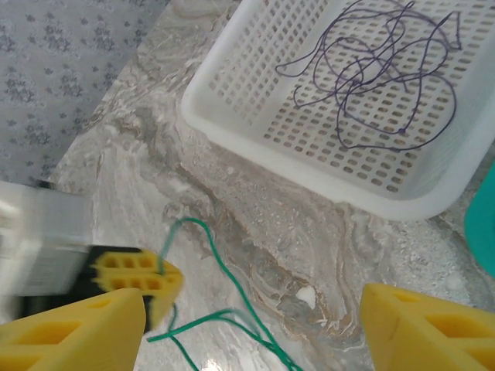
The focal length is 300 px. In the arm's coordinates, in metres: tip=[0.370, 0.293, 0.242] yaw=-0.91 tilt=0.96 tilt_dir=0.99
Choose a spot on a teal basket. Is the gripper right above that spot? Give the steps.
Teal basket: pixel (480, 214)
Where the gripper would land: (352, 317)
Gap right in the picture ~ 0.094 m
Gap up in the picture ~ 0.049 m
Picture right, in the arm's axes = (cos(yaw), sin(yaw)) = (cos(-0.91), sin(-0.91)) = (0.614, -0.790)
Picture up, in the arm's axes = (-sin(yaw), cos(yaw)) = (0.790, 0.614)
Move = gap right * picture right + gap up * picture up = 0.094 * (0.614, -0.790) + 0.049 * (0.790, 0.614) = (0.096, -0.044) m
New position = tip + move = (0.370, 0.293) + (0.096, -0.044) = (0.466, 0.249) m
Length of the move = sqrt(0.096**2 + (-0.044)**2) = 0.106 m
Lined up (within 0.02 m)? 0.106 >= 0.02, so no
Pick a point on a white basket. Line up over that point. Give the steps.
White basket: pixel (237, 100)
Where the gripper would land: (352, 317)
Gap right in the picture ~ -0.084 m
Gap up in the picture ~ 0.234 m
Picture right, in the arm's axes = (cos(yaw), sin(yaw)) = (cos(-0.91), sin(-0.91)) = (0.614, -0.790)
Picture up, in the arm's axes = (-sin(yaw), cos(yaw)) = (0.790, 0.614)
Move = gap right * picture right + gap up * picture up = -0.084 * (0.614, -0.790) + 0.234 * (0.790, 0.614) = (0.133, 0.210) m
New position = tip + move = (0.370, 0.293) + (0.133, 0.210) = (0.503, 0.503) m
Length of the move = sqrt(0.133**2 + 0.210**2) = 0.249 m
Lined up already (within 0.02 m)? 0.249 >= 0.02, so no
